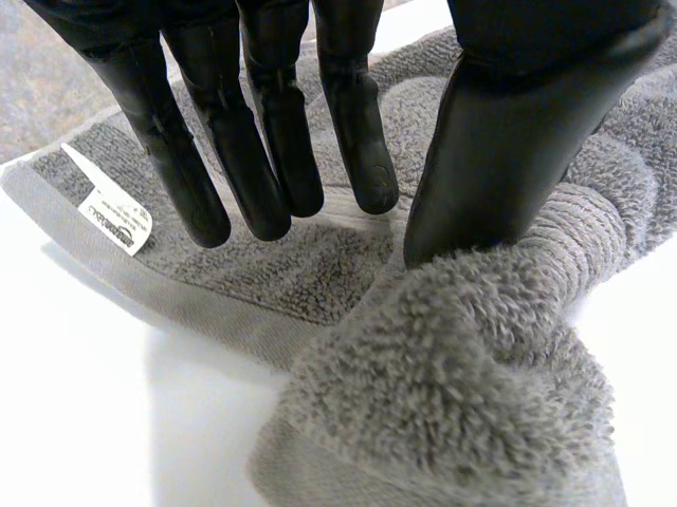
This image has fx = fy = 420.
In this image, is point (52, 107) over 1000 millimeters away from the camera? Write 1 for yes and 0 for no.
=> 0
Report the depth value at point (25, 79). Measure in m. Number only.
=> 0.506
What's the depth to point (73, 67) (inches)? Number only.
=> 20.7
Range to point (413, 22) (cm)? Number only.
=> 64.0
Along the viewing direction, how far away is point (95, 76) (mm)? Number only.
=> 544
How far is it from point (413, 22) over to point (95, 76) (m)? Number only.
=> 0.464
